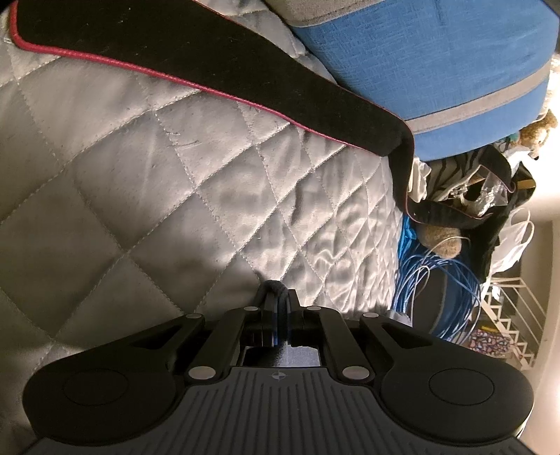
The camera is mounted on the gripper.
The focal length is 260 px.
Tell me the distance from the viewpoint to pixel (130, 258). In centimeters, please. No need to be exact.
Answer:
Roughly 9 cm
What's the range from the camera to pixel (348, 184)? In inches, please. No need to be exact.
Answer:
Roughly 8 in
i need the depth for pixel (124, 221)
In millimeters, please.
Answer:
Roughly 88 mm
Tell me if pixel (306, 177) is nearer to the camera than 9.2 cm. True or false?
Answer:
False
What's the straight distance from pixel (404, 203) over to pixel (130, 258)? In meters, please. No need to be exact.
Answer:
Roughly 0.39 m
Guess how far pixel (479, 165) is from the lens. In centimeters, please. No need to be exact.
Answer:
Roughly 35 cm
